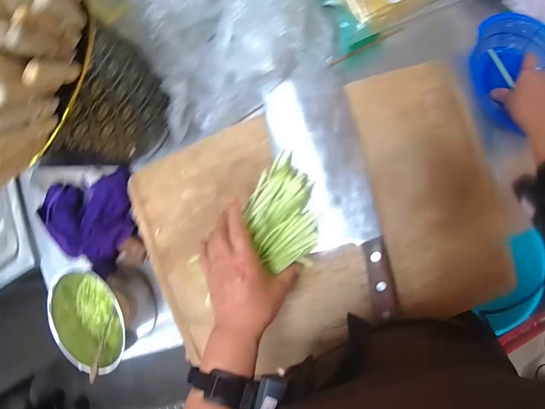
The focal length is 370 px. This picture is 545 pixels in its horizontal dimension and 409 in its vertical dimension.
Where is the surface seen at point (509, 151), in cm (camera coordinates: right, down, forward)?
(32.6, -8.3, 43.0)

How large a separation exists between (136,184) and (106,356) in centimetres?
27.9

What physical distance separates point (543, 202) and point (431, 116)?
0.184 meters

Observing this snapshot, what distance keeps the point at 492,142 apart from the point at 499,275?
18.9cm

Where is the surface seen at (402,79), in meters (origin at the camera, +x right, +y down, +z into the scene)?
(0.168, -0.172, 0.447)

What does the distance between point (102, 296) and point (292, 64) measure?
1.427 ft

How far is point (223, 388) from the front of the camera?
0.340 metres

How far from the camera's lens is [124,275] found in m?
0.568

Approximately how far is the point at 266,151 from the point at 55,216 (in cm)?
37.8

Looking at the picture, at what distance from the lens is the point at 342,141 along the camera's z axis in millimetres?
462

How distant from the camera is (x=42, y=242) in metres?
0.584

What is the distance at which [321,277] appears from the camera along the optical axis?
463 millimetres

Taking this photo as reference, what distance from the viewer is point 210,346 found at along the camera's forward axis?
37.0cm

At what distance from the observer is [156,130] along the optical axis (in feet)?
1.615

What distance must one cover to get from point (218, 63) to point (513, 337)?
98.0cm

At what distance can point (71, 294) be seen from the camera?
20.66 inches

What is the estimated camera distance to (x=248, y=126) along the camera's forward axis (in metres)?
0.490

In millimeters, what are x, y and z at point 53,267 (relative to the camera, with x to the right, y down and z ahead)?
(-410, 103, 583)
